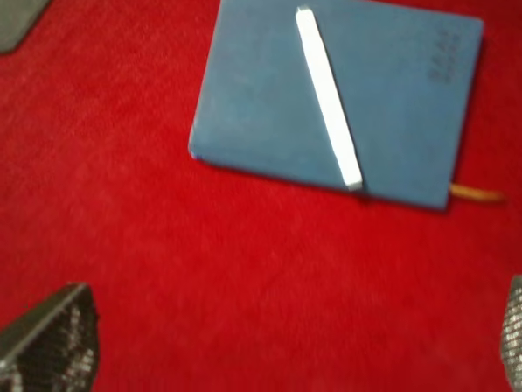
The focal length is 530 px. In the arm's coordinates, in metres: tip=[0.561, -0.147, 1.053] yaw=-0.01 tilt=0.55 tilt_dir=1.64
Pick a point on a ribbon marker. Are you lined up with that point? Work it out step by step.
Ribbon marker: at (476, 194)
Going straight down, the gripper lands at: (301, 283)
Offset right in the image: about 0.141 m
Offset up in the image: about 0.069 m
Image right, in the arm's axes = (cos(yaw), sin(yaw)) = (cos(-0.01), sin(-0.01)) = (1.000, -0.010)
Image up, in the arm's axes = (-sin(yaw), cos(yaw)) = (0.010, 1.000)
Move = offset right * image right + offset up * image up = 0.141 * (1.000, -0.010) + 0.069 * (0.010, 1.000) = (0.142, 0.068) m
Goal = tip + move = (0.561, -0.147) + (0.142, 0.068) = (0.703, -0.079) m
Distance to move = sqrt(0.142^2 + 0.068^2) = 0.157 m
Lined up (within 0.02 m)? 0.157 >= 0.02, so no
